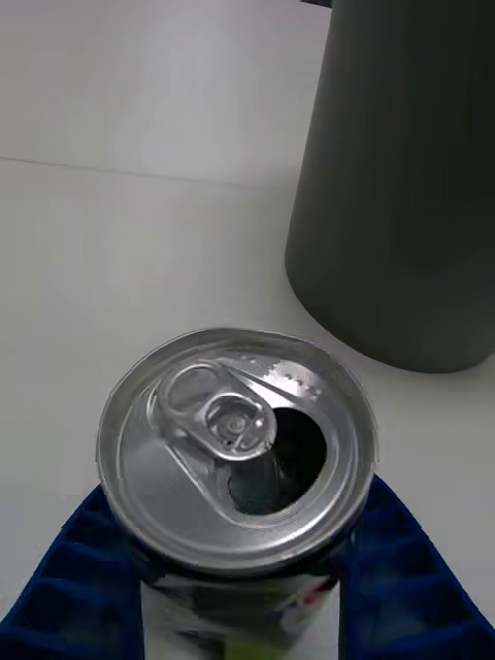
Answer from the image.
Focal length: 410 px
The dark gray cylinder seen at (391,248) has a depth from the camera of 18.0 centimeters.
